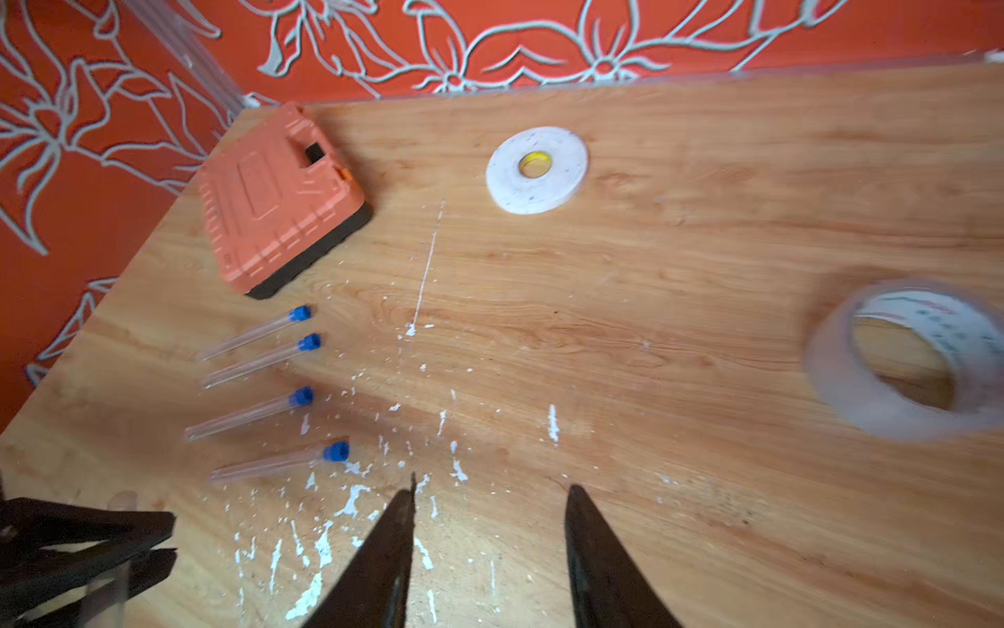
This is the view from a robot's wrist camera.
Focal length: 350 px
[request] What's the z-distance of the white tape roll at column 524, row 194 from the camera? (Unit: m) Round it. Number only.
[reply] 0.42
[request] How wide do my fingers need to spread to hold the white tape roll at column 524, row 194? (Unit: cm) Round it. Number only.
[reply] 12
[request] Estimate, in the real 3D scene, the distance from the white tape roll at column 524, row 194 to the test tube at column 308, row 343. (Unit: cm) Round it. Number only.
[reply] 30
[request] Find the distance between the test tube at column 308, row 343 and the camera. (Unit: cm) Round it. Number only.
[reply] 40
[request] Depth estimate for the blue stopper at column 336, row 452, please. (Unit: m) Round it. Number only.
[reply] 0.33
